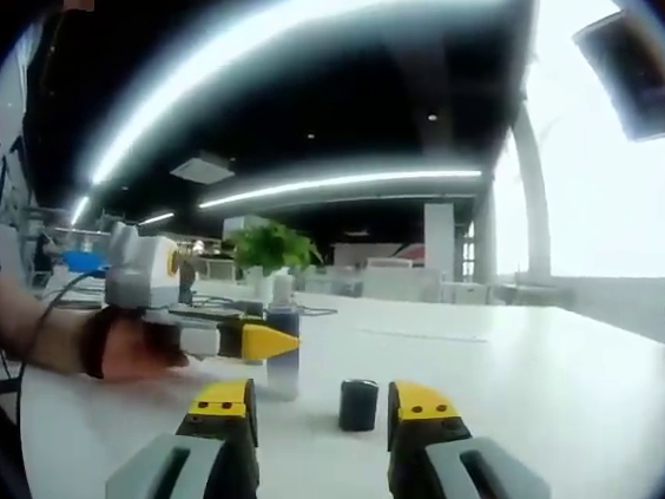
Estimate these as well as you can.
1. Looking at this photo, is the point at (236, 191) or the point at (269, 297) farther from where the picture was taken?
In this photo, of the point at (236, 191) and the point at (269, 297), the more distant one is the point at (236, 191).
2. What's farther from the viewpoint: the point at (446, 223) or the point at (366, 162)?
As for the point at (446, 223) and the point at (366, 162), the farther away is the point at (446, 223).
3. Given the point at (302, 179) and the point at (230, 171), return the one closer to the camera.
Weighing the point at (302, 179) against the point at (230, 171) for camera distance, the nearer is the point at (230, 171).
4. What distance separates the point at (226, 131) from the camera, in m? Round it.
The photo places the point at (226, 131) at a depth of 2.8 metres.
